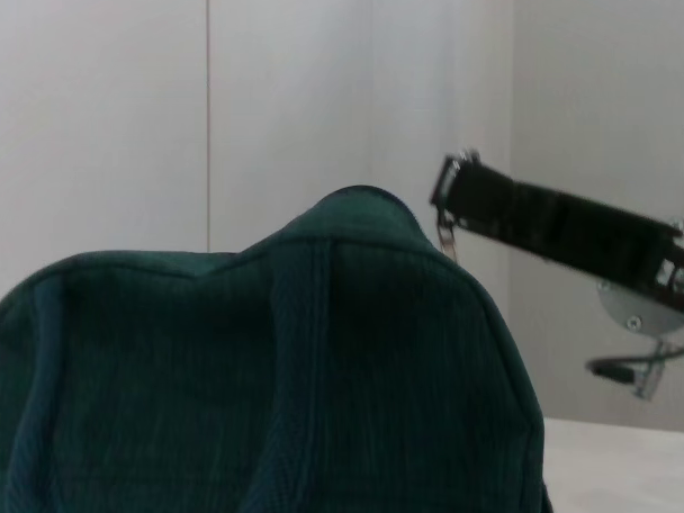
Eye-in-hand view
At what distance from the camera does pixel (637,87) appear, in metres? Answer in JSON.

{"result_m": 1.48}

Tell me the distance between the camera and pixel (631,491). Give it in metres. Answer in JSON.

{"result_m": 0.56}

Is pixel (597,98) less than 0.7 m away from where the picture was taken? Answer in JSON.

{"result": false}

does pixel (146,235) sit further than 0.78 m away from the lens
Answer in JSON.

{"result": false}

What's the depth to pixel (610,136), in metres? Answer in JSON.

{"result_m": 1.50}

Out of pixel (538,107) and pixel (284,107), which is closer in? Answer in JSON.

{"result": "pixel (284,107)"}

Measure how far pixel (597,98) and pixel (284,107) are from each other. Give it in metres. Answer in JSON.

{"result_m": 0.98}

